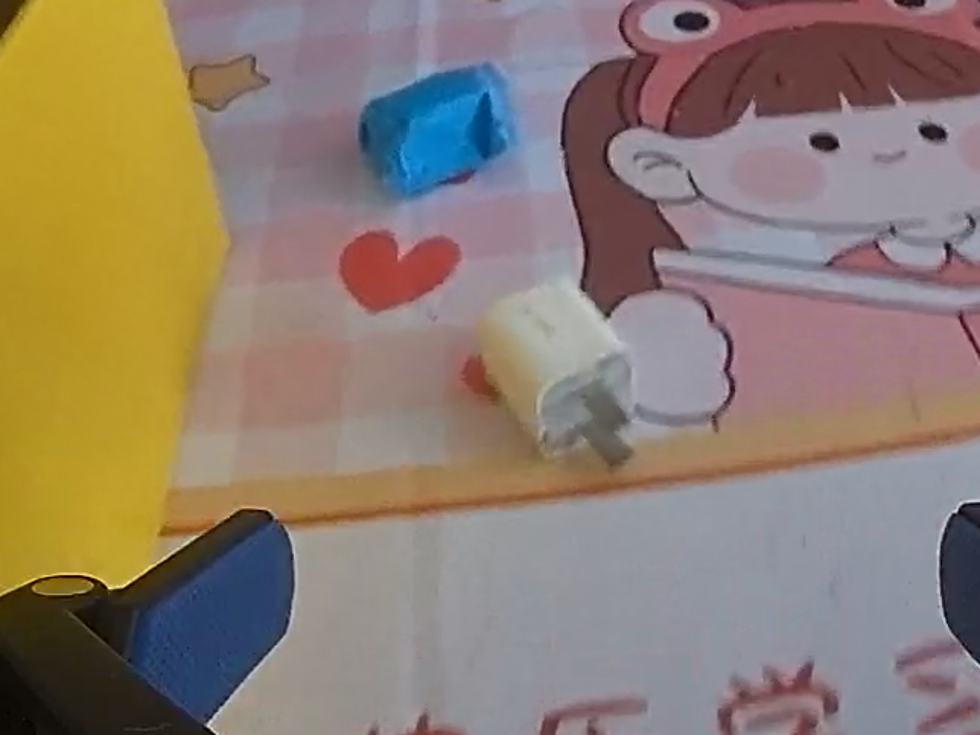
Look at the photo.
Question: If the robot shifts sideways to the camera's right, does it go toward or away from the yellow cardboard box @ x=43, y=264? Return JSON.
Answer: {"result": "away from"}

Question: Which way should the wrist camera pan, left or right, to bring the yellow cardboard box @ x=43, y=264 to the middle of the image? Return JSON.
Answer: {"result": "left"}

